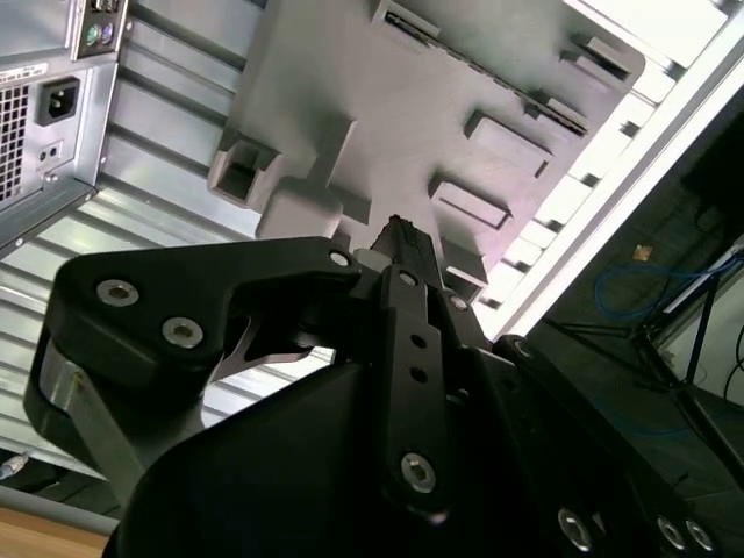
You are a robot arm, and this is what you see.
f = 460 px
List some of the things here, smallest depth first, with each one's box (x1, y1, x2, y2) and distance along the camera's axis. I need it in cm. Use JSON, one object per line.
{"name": "black tripod stand", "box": [543, 274, 744, 491], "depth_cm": 123.0}
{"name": "blue cable", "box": [591, 400, 730, 438], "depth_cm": 162.8}

